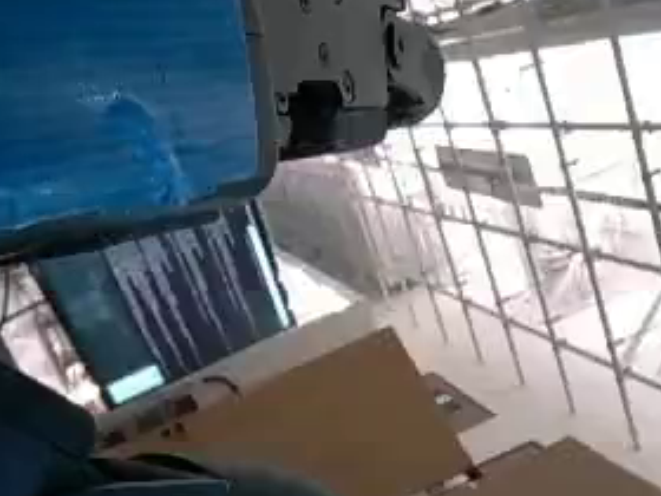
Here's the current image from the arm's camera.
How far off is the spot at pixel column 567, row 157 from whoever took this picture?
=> 13.9 ft
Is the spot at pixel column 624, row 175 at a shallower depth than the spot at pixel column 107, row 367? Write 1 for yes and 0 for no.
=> 0
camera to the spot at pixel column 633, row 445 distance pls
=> 12.6 ft
